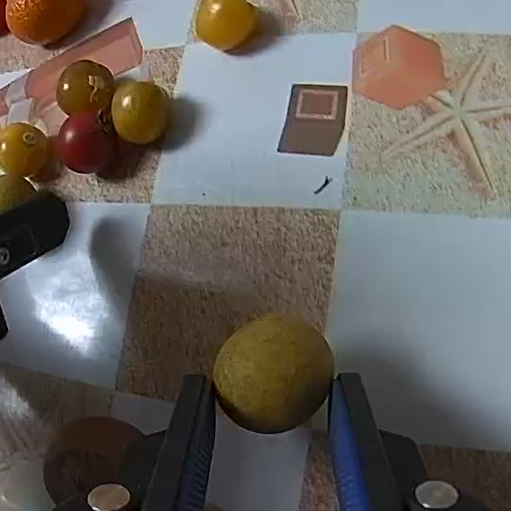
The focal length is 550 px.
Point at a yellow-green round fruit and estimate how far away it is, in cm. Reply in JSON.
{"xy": [274, 364], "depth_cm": 11.3}
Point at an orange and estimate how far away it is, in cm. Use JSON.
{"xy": [45, 3], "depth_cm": 20.2}
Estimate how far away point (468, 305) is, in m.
0.143
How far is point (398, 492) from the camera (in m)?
0.081
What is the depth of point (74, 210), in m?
0.196
